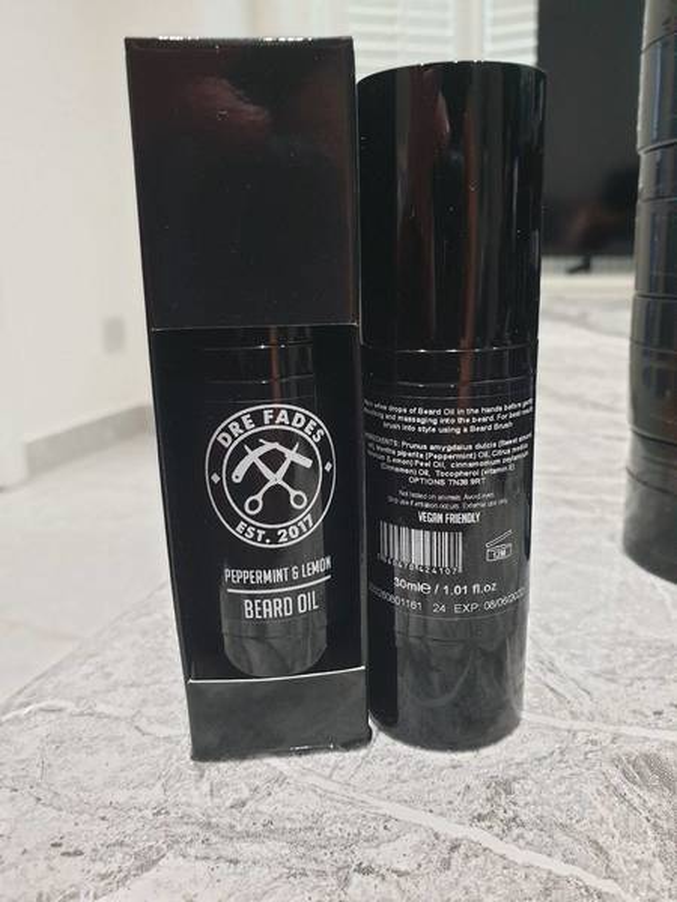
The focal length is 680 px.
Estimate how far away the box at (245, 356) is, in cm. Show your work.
Edge pixels: (241, 39), (254, 755)
True span ≈ 14.8 cm
Span in pixels = √((254 - 241)² + (755 - 39)²) = 716 px
Depth = focal length · true span / span in pixels = 680 · 14.8 / 716 = 14.1 cm
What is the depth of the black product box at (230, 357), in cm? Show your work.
Edge pixels: (239, 37), (263, 756)
True span ≈ 14.9 cm
Span in pixels = √((263 - 239)² + (756 - 37)²) = 719 px
Depth = focal length · true span / span in pixels = 680 · 14.9 / 719 = 14.1 cm
